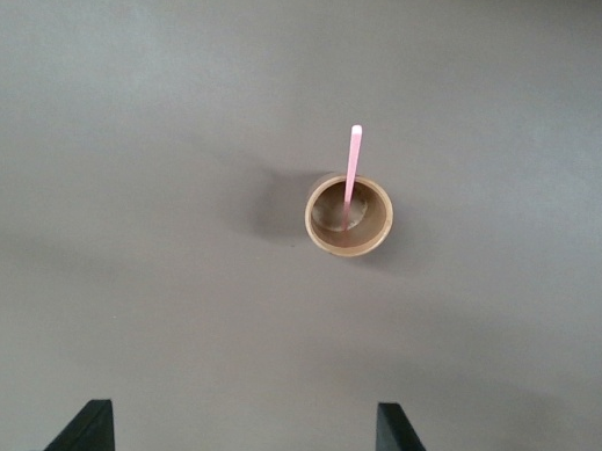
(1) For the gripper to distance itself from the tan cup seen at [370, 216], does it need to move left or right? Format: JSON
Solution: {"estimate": "left"}
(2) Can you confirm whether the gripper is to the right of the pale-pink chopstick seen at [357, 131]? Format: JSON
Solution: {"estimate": false}
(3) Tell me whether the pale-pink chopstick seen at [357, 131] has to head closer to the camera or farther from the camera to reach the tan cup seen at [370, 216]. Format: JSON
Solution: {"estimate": "farther"}
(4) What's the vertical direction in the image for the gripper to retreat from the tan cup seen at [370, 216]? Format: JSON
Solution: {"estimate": "down"}
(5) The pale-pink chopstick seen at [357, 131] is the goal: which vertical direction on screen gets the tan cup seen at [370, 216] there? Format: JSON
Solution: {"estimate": "up"}
